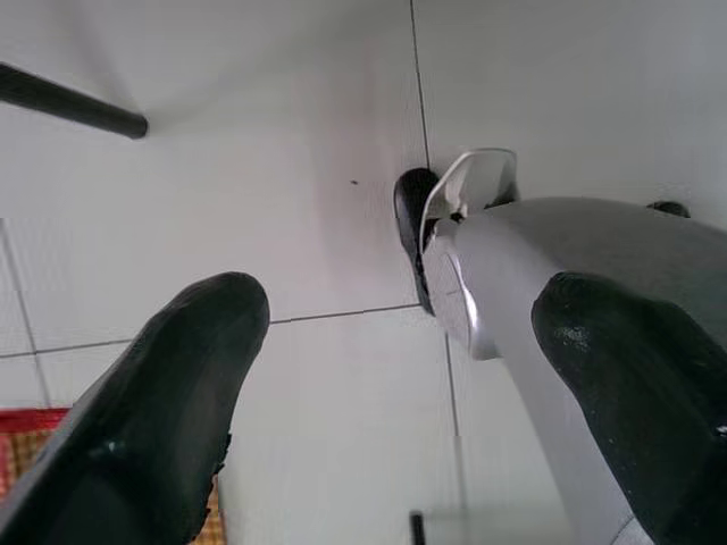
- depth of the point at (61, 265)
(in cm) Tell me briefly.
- Close to 62.7 cm.
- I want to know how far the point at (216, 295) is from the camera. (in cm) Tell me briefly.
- 8.5 cm or so.
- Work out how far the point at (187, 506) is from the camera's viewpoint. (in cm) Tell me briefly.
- Approximately 6.6 cm.
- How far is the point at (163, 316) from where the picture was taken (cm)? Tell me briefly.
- Somewhere near 7.4 cm.
